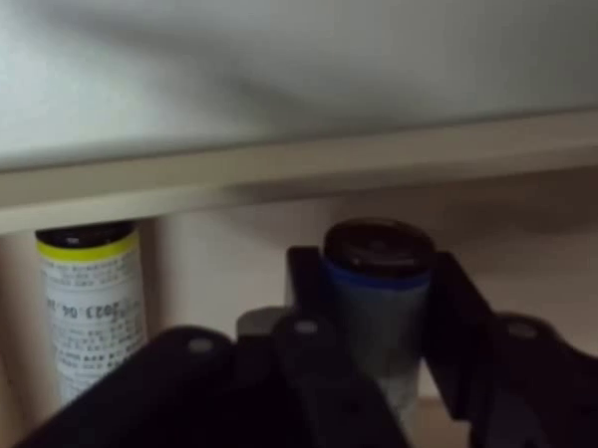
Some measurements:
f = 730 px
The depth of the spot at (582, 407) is 0.102 metres.
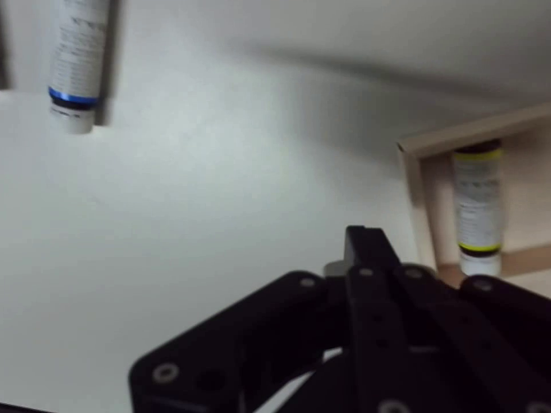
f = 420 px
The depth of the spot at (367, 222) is 0.258 metres.
